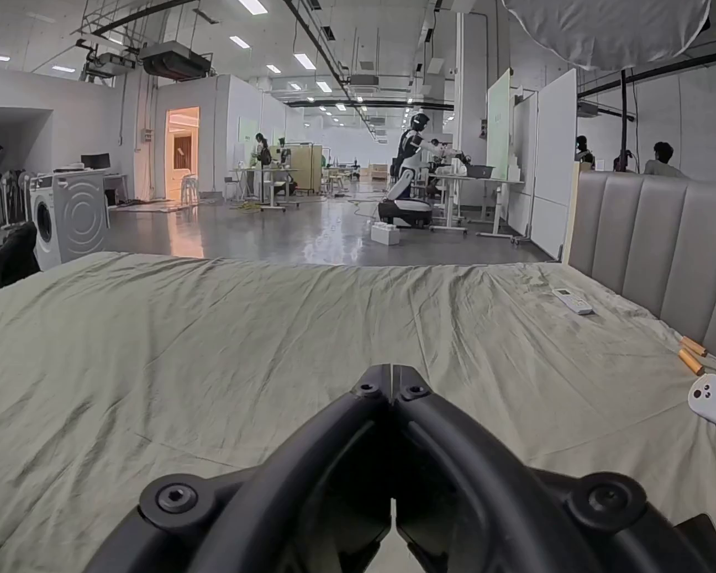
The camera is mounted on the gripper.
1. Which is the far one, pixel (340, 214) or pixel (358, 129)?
pixel (358, 129)
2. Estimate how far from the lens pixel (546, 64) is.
about 15.6 feet
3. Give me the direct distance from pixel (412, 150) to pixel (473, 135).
about 7.3 feet
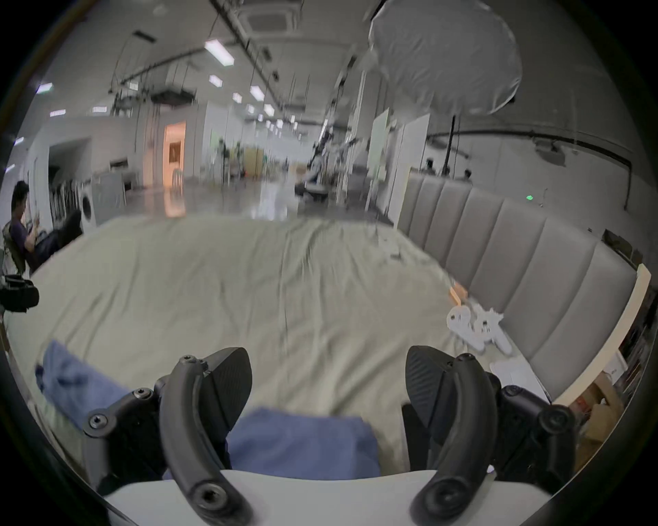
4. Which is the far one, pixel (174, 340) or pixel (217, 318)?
pixel (217, 318)
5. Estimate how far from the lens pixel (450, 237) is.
about 2.1 feet
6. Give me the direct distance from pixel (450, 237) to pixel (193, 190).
about 19.9 feet
